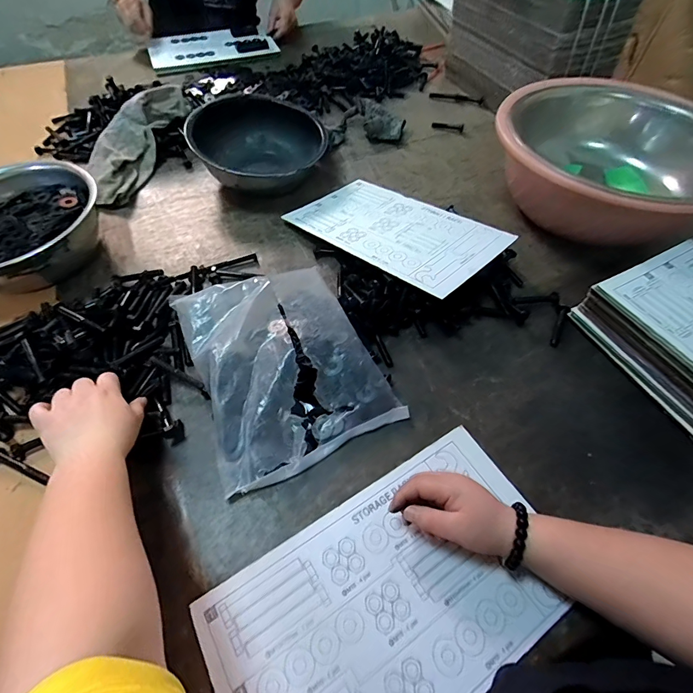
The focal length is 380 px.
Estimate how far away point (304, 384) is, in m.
0.432
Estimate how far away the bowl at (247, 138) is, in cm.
71.0
